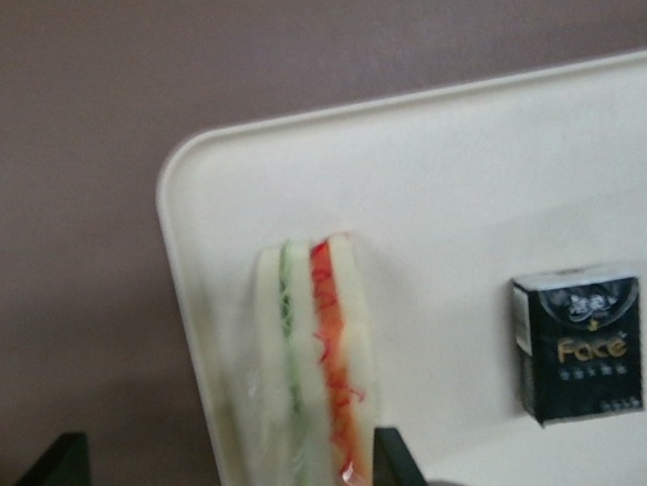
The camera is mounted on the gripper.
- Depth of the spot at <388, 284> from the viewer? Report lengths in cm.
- 26.6 cm
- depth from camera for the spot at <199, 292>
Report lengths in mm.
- 262 mm
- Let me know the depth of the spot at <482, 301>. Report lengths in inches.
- 10.6 in
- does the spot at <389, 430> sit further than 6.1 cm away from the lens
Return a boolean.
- true
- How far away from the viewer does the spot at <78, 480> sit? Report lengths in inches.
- 5.2 in
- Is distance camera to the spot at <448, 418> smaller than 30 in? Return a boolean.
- true
